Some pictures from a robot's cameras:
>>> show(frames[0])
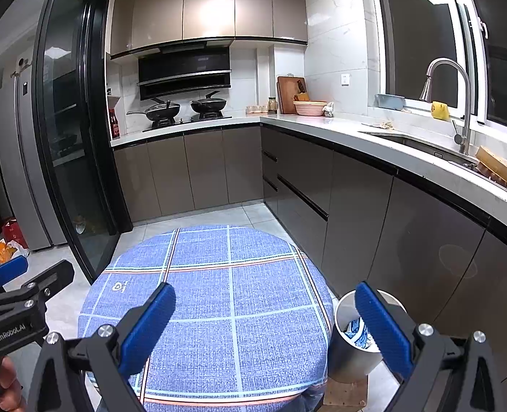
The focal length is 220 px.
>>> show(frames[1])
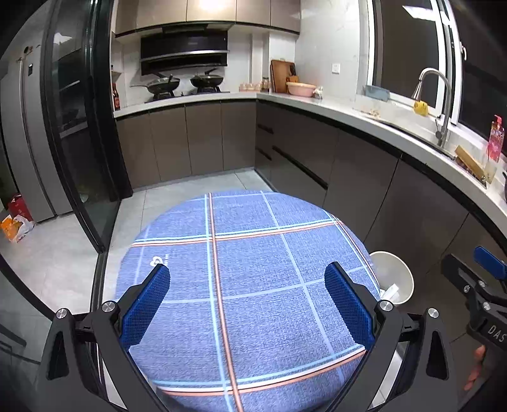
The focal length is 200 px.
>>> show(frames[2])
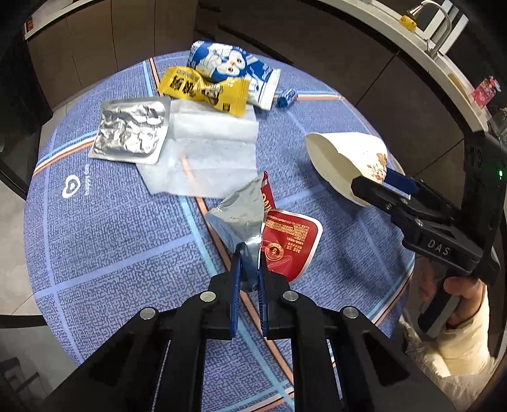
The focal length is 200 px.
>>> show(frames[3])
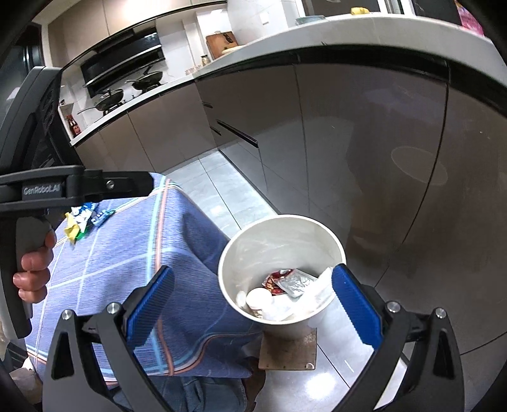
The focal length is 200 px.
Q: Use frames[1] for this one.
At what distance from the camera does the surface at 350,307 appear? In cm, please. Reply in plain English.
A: Close to 7.9 centimeters.
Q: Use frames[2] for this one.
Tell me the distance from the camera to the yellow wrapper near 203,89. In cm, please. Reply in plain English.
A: Maybe 17.7 centimeters.
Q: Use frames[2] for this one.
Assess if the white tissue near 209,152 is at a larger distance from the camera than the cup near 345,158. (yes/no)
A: Yes.
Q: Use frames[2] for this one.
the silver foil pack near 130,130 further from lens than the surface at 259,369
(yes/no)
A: Yes.
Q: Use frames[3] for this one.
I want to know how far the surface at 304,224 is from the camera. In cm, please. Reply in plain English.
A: It's roughly 33.7 centimeters from the lens.
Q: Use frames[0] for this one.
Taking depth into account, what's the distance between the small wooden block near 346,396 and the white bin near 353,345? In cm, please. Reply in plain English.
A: I get 26.0 centimeters.
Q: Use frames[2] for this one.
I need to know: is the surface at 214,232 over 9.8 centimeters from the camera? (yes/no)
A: Yes.
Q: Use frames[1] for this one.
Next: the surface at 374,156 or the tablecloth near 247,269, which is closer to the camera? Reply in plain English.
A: The closer one is the tablecloth near 247,269.
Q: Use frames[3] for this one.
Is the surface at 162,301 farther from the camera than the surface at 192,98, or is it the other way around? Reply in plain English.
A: The surface at 192,98 lies farther out.
